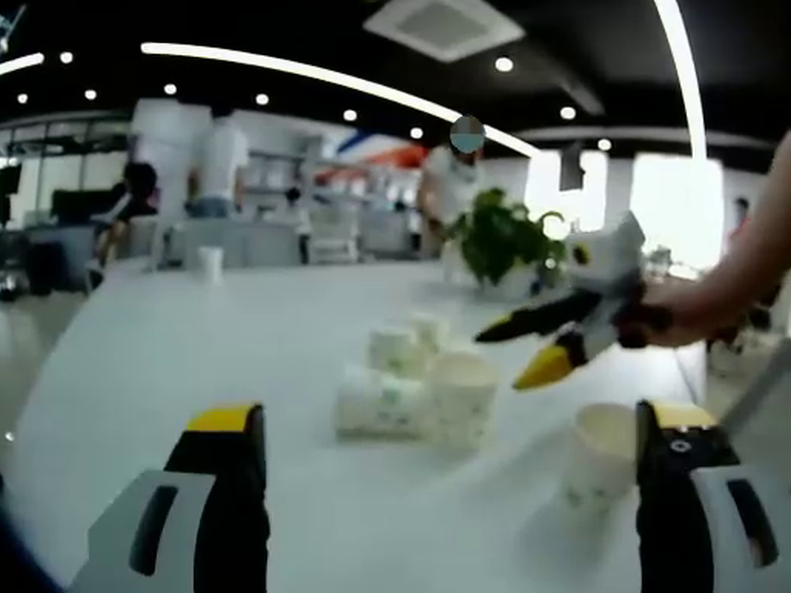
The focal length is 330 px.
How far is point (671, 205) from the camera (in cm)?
432.7
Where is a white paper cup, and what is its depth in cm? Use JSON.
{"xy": [598, 477], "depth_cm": 16.1}
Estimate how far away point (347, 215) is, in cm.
293.1
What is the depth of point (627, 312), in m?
0.265
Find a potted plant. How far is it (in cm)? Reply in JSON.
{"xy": [509, 254], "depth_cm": 85.9}
